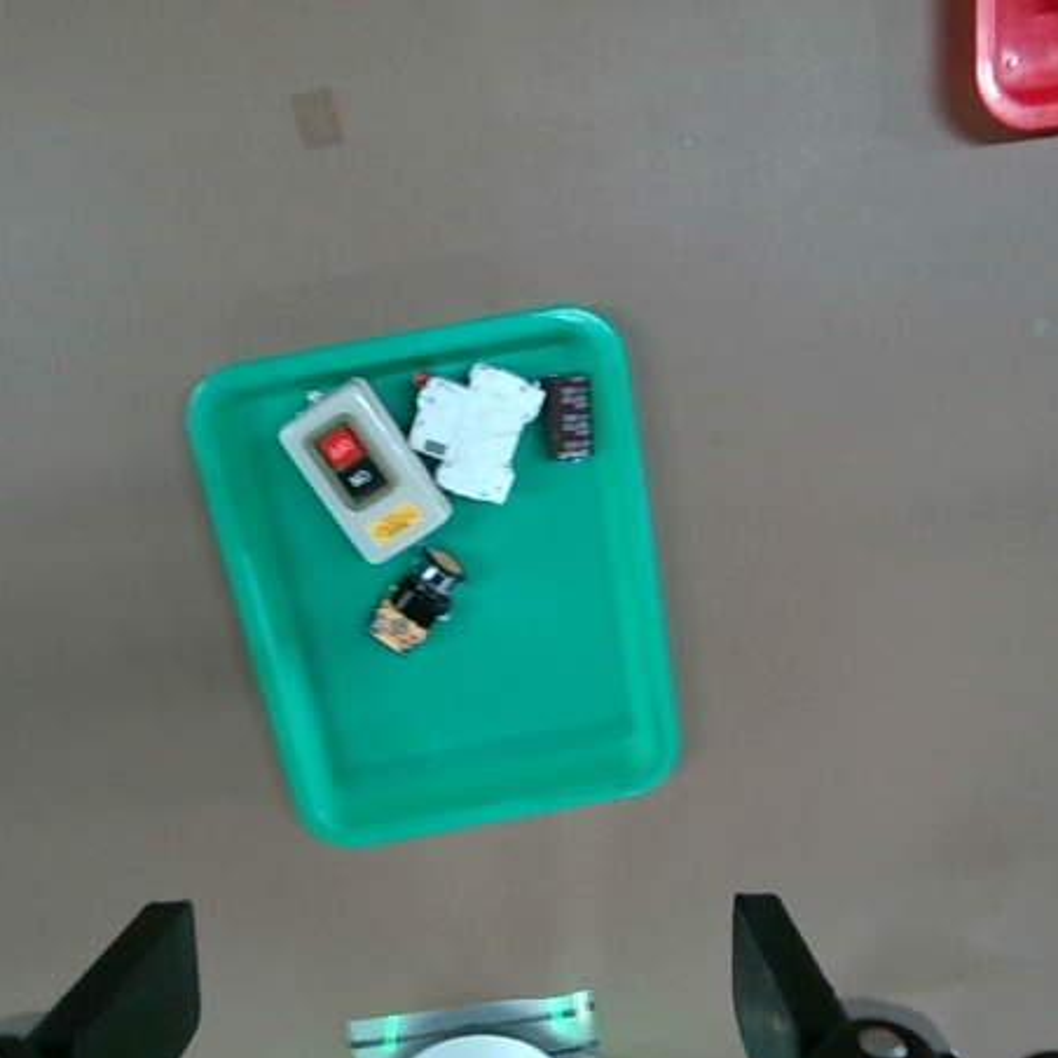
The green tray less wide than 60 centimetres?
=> Yep
